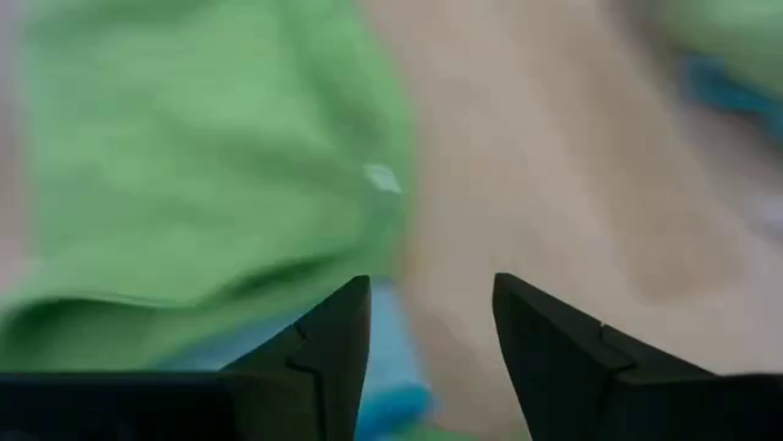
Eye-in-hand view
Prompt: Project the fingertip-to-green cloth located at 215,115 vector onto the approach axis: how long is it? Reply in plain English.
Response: That'd be 130 mm.

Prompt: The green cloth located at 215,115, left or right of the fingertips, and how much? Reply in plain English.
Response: About 110 mm to the left.

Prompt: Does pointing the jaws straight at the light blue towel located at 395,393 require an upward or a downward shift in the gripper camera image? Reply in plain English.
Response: Down.

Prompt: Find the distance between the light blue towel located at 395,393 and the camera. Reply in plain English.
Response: Depth: 142 mm.

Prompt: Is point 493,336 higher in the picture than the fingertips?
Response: No.

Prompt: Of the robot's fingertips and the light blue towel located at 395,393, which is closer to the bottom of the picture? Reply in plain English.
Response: The light blue towel located at 395,393 is nearer the bottom of the picture than the robot's fingertips.

